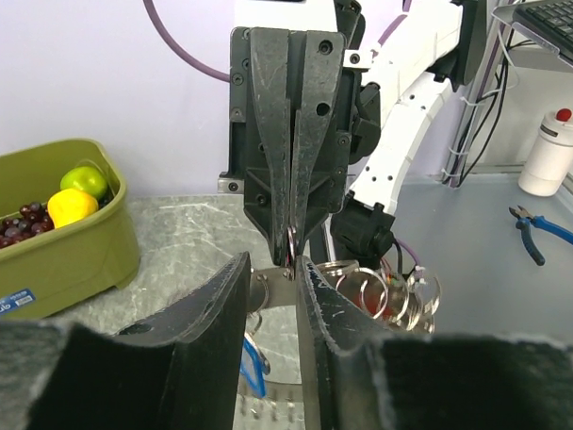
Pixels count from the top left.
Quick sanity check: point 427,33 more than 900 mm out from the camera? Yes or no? no
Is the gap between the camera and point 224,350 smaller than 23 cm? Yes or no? yes
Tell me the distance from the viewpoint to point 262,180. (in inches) 8.2 in
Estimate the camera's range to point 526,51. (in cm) 63.6 cm
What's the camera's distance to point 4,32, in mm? 645 mm
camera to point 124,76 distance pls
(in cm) 69.7 cm
